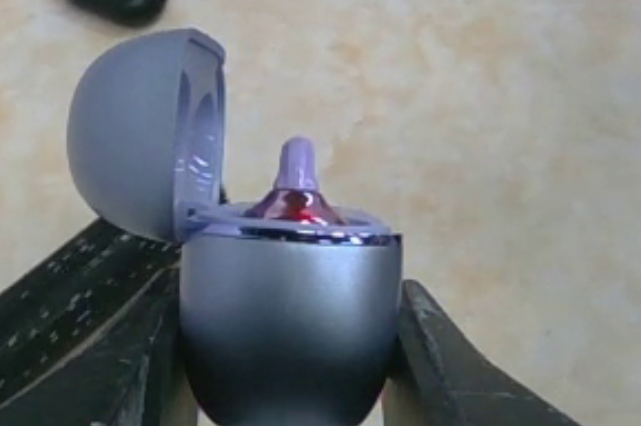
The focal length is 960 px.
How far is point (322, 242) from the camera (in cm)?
10.7
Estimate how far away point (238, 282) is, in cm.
10.7
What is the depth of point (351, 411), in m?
0.12
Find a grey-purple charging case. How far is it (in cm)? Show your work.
Pixel: (287, 285)
Opposite edges: (138, 38), (359, 423)
Span in pixels = √((359 - 138)² + (423 - 38)²) = 444 px
True span ≈ 5.4 cm
Depth = focal length × true span / span in pixels = 960 × 5.4 / 444 = 11.7 cm
